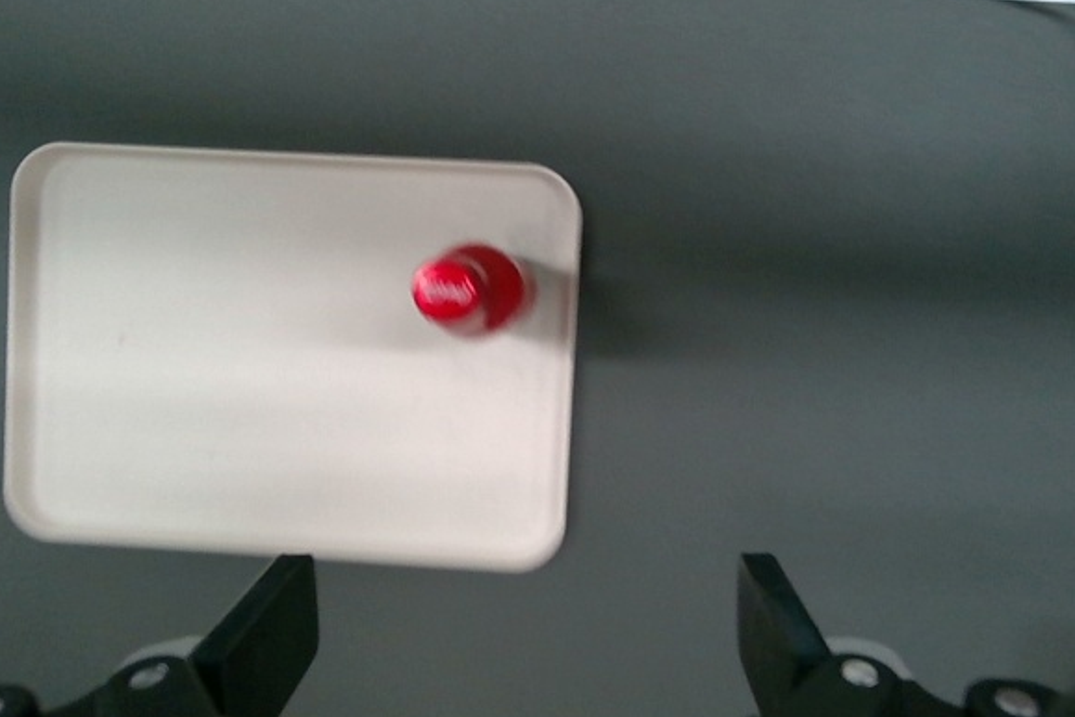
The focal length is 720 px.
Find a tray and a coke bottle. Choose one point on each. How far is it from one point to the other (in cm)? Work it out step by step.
Tray: pixel (238, 417), depth ≈ 48.5 cm
Coke bottle: pixel (466, 288), depth ≈ 29.8 cm
Difference across the image ≈ 19.7 cm
Depth difference = 48.5 - 29.8 = 18.7 cm
Total distance = √(difference across the image² + depth difference²) = √(19.7² + 18.7²) = 27.2 cm
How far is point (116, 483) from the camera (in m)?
0.49
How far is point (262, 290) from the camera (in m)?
0.48
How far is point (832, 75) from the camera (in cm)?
47.0
